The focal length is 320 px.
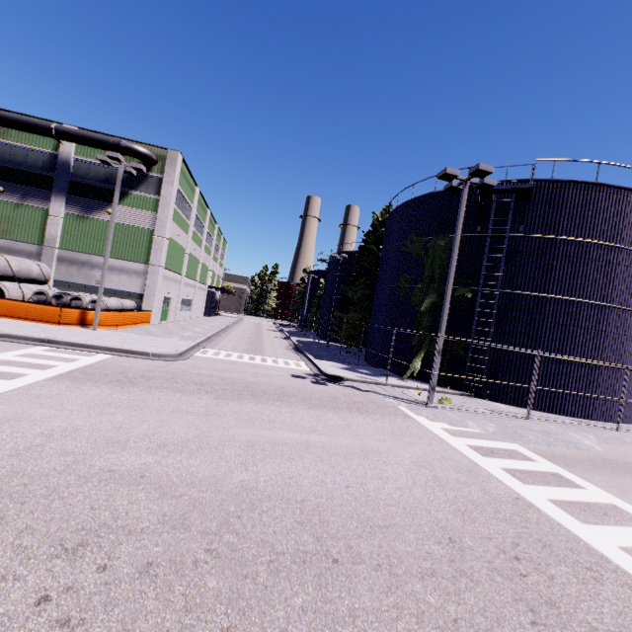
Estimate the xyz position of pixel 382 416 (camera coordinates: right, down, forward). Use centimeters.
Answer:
(239, 360, 1134)

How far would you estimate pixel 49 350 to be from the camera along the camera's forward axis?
1302 cm

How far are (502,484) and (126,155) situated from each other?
3162 cm

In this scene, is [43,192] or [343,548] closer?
[343,548]

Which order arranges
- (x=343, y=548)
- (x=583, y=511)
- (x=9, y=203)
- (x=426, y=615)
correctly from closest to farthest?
(x=426, y=615) → (x=343, y=548) → (x=583, y=511) → (x=9, y=203)

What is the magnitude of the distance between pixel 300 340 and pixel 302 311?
28138 mm

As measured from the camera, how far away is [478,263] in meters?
18.1

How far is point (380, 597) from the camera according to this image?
12.2ft

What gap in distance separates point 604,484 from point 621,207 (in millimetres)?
15330

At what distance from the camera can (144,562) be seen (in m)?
3.68

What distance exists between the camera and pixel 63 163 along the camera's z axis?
25609mm

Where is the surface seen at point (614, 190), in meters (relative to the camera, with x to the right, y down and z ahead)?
(15.52, -6.54, 16.42)

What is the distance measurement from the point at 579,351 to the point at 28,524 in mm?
21280

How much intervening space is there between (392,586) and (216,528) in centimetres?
241

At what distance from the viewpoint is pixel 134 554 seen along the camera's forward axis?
148 inches

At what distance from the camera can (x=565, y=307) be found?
16484 mm

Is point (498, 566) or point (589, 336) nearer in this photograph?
point (498, 566)

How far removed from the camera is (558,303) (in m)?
16.5

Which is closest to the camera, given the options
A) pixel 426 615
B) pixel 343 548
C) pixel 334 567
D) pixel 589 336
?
pixel 426 615

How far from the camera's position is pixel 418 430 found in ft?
34.1

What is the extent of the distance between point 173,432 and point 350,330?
85.9 feet

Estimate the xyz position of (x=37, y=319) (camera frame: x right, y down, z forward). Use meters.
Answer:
(-15.52, 0.19, 17.58)
